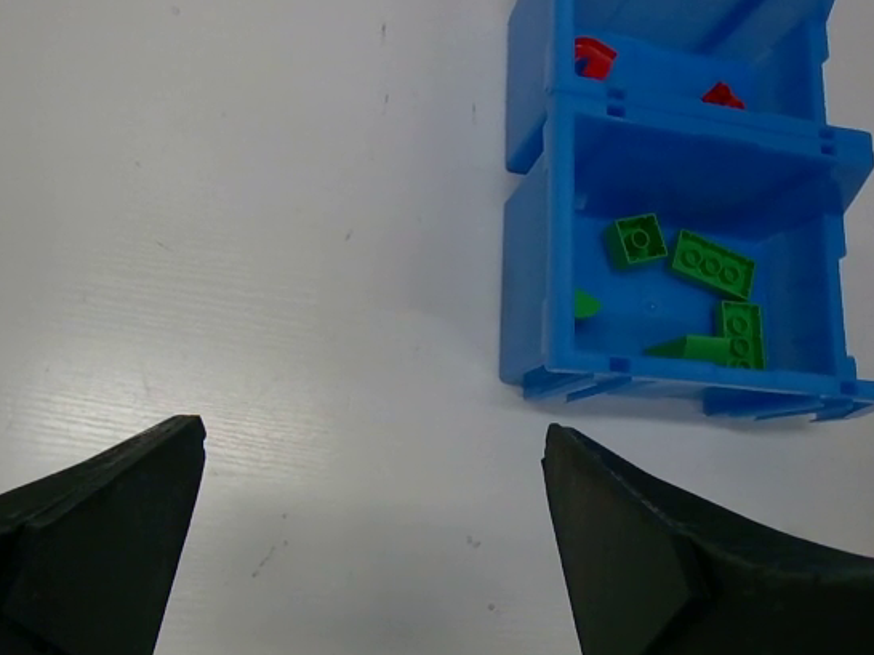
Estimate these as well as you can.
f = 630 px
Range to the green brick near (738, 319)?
Close to 447 millimeters.
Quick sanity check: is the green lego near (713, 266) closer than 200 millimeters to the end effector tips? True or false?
false
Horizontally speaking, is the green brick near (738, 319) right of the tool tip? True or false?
true
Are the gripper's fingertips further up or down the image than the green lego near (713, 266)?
In the image, the gripper's fingertips appear further down.
